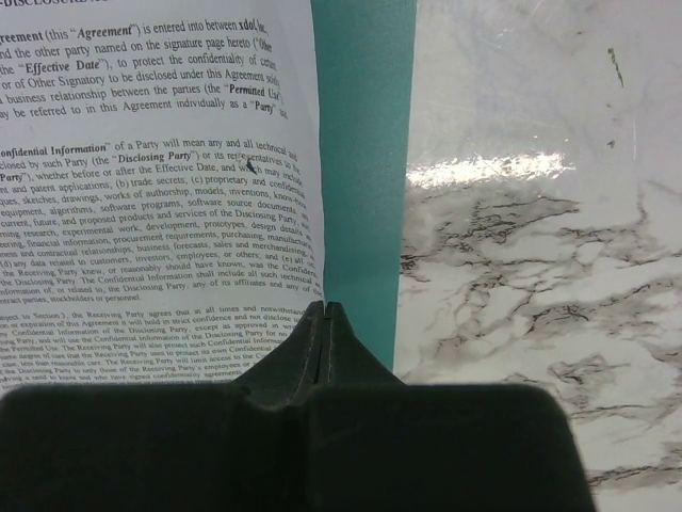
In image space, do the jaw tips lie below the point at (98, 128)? Yes.
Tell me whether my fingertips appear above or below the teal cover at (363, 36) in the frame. In the frame, the fingertips are below the teal cover at (363, 36).
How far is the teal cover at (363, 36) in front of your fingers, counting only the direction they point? Around 56 mm forward.
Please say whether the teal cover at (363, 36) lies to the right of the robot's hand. Yes
